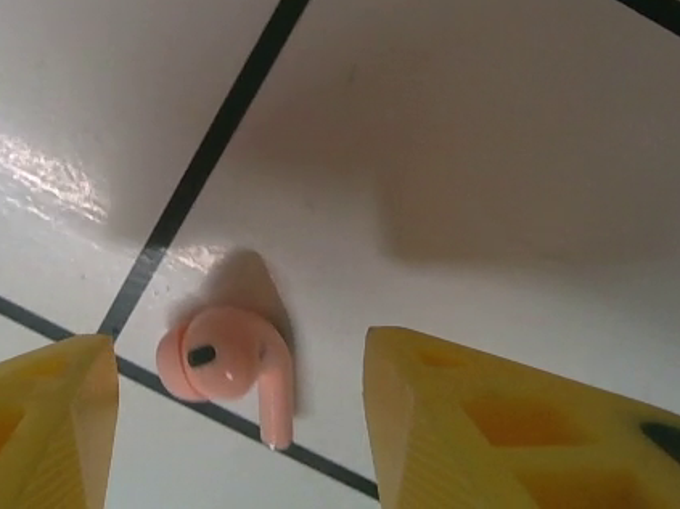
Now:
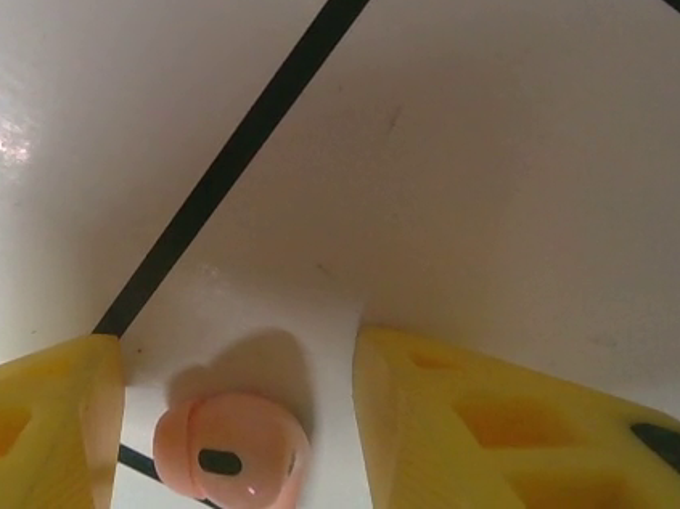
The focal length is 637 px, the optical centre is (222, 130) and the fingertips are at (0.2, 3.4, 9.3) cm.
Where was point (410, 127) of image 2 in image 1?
[361, 83]
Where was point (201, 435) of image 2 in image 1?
[190, 342]
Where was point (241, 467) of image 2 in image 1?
[218, 356]
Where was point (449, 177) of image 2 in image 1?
[396, 121]
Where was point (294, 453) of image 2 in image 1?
[265, 344]
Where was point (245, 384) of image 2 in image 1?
[226, 299]
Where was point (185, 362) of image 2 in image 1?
[181, 293]
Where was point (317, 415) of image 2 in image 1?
[295, 324]
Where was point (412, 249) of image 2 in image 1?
[369, 184]
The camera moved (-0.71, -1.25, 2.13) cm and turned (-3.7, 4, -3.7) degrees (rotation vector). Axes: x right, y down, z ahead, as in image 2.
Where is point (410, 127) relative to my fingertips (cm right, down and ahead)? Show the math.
Same point in image 1: (361, 83)
Lens distortion: small
Without the rotation = (361, 83) rotated by (3.7, -4, 3.7) degrees = (320, 50)
Disparity in x = 320 - 410 = -90 px
Pixels from centre = 320 - 222 = 98 px
Depth = (focal length × move right - pixels from centre × move ahead) / disparity = (637 × (-0.71) - 98 × 2.13) / (-90) = (-452.27 - 208.74) / (-90) = -661.01 / (-90) = 7.3 cm
Right of the camera = (x - centre x) × depth / focal length = (410 - 222) × 7.3 / 637 = 2.2 cm
Down from the camera = (y - centre y) × depth / focal length = (127 - 130) × 7.3 / 637 = 0.0 cm
Offset = (right, down, depth) - fingertips = (2.2, 0.0, 7.3) - (0.2, 3.4, 9.3) = (2.0, -3.4, -2.0) cm
Between the fingers? no
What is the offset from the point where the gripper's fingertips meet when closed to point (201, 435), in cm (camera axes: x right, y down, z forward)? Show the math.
Same point in image 1: (190, 342)
Lens distortion: small
Without the rotation = (190, 342) rotated by (3.7, -4, 3.7) degrees = (134, 295)
Disparity in y = 295 - 435 = -140 px
Pixels from centre = 295 - 130 = 165 px
Depth = (focal length × move down - pixels from centre × move ahead) / disparity = (637 × (-1.25) - 165 × 2.13) / (-140) = (-796.25 - 351.45) / (-140) = -1147.7 / (-140) = 8.2 cm
Right of the camera = (x - centre x) × depth / focal length = (201 - 222) × 8.2 / 637 = -0.3 cm
Down from the camera = (y - centre y) × depth / focal length = (435 - 130) × 8.2 / 637 = 3.9 cm
Offset = (right, down, depth) - fingertips = (-0.3, 3.9, 8.2) - (0.2, 3.4, 9.3) = (-0.5, 0.5, -1.1) cm
Between the fingers? yes
